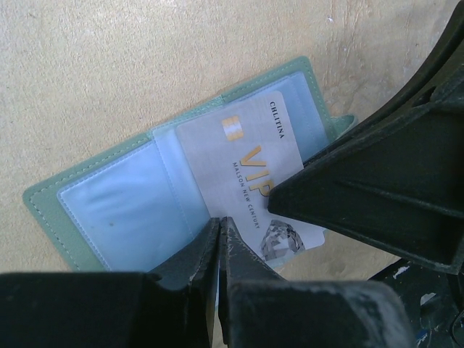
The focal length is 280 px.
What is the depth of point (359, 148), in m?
0.12
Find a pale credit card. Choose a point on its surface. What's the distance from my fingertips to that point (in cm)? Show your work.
Where the fingertips would meet: pixel (220, 224), depth ≈ 14.8 cm
Pale credit card: pixel (241, 148), depth ≈ 14.9 cm
Ahead = object depth − fingertip depth = 14.9 − 14.8 = 0.1 cm
Right of the fingertips ≈ 1.1 cm
Down from the fingertips ≈ -3.9 cm
Distance = √(ahead² + right² + down²) = √(0.1² + 1.1² + (-3.9)²) = 4.1 cm
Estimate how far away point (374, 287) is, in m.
0.03
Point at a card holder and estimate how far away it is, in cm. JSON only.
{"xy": [121, 210], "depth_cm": 13.5}
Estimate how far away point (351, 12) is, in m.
0.17
